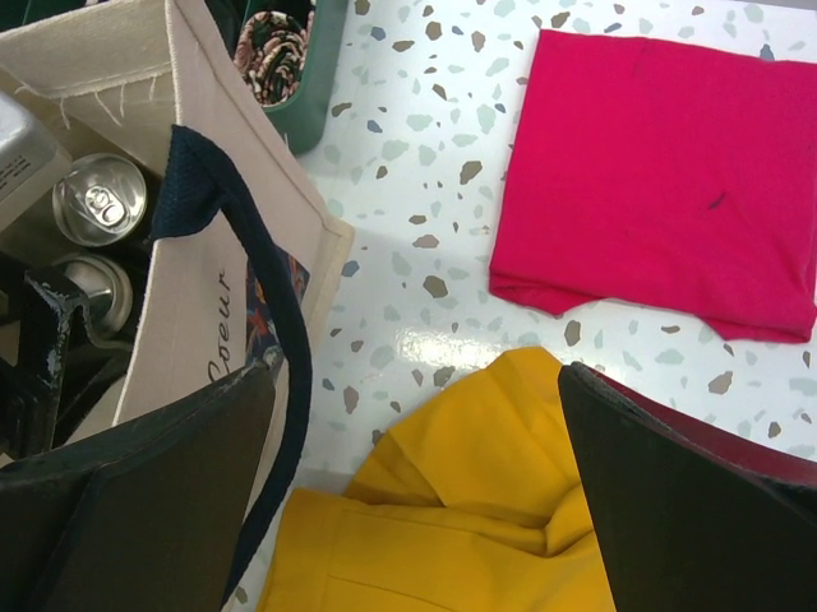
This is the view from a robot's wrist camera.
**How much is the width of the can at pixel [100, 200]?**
about 5.3 centimetres

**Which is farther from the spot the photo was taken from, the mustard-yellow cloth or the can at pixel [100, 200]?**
the mustard-yellow cloth

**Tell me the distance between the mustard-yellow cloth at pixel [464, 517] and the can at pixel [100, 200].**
about 28.9 centimetres

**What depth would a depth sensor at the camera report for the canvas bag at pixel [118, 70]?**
about 18.6 centimetres

